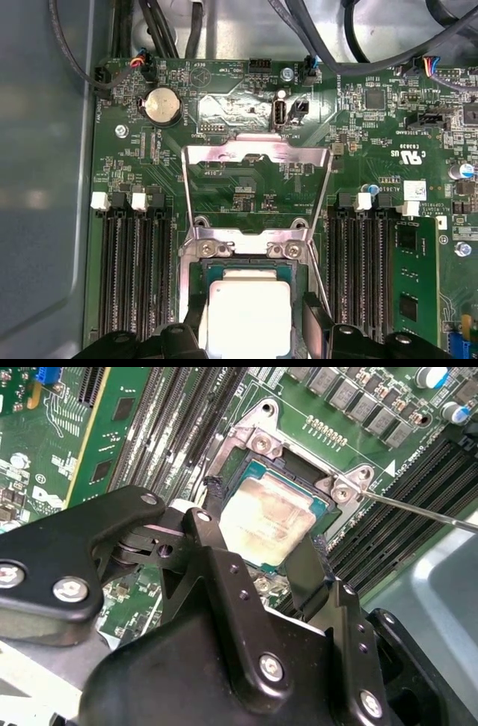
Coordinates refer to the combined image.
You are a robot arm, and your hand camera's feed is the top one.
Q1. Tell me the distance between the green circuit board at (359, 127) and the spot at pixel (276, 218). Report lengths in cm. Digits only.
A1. 7.1

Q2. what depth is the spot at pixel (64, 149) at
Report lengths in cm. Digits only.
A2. 14.6

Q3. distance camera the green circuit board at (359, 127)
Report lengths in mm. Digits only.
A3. 171

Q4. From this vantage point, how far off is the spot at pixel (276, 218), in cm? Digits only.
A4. 16.6

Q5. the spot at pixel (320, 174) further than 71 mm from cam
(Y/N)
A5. Y

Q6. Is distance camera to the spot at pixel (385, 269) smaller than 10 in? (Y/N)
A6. Y

